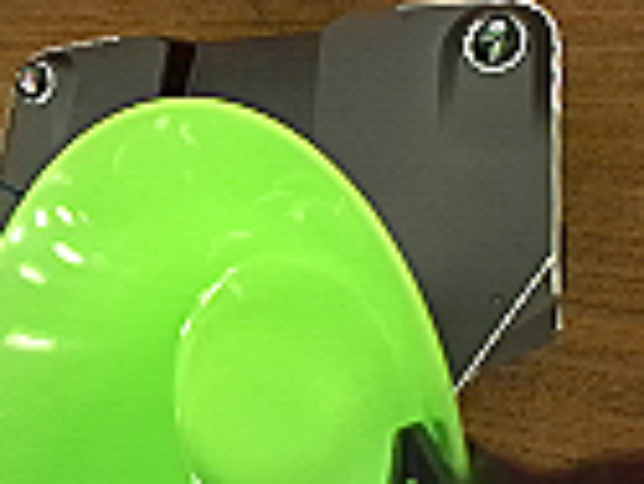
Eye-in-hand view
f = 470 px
What depth would a depth sensor at the camera report for the surface at column 595, row 455? Measure in millimeters. Leave out the unit. -> 524
Would you say the surface at column 203, row 306 sits under 300 millimeters away from the camera? -> yes
Camera-to-surface at column 79, row 378 range? Measure in millimeters. Leave out the unit. -> 182
